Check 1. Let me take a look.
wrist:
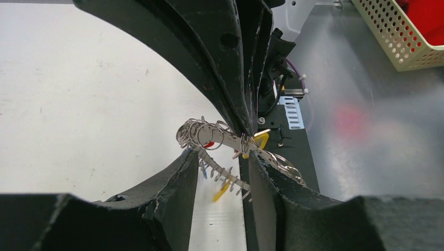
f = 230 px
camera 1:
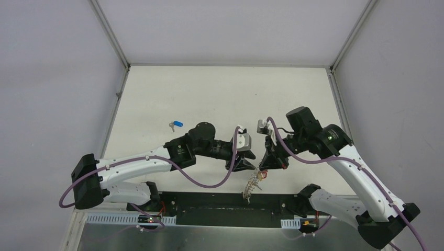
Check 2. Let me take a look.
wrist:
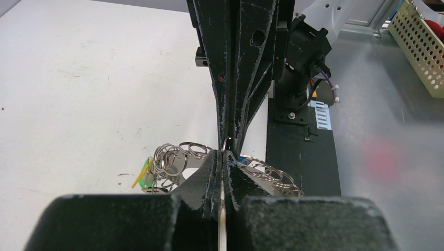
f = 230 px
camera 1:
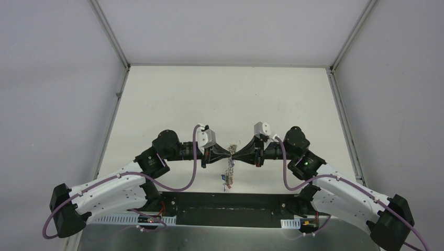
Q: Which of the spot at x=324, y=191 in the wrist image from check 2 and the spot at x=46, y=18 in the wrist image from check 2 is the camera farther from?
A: spot at x=46, y=18 in the wrist image from check 2
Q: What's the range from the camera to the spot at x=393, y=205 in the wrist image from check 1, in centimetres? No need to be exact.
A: 3
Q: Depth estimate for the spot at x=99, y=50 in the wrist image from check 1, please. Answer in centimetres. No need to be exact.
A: 46
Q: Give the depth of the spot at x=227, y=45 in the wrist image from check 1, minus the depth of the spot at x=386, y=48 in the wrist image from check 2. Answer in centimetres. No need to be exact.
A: -50
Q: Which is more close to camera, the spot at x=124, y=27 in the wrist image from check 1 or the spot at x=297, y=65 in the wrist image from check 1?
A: spot at x=124, y=27 in the wrist image from check 1
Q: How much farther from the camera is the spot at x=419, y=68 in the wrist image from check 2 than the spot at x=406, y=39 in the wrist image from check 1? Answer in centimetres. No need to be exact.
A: 7
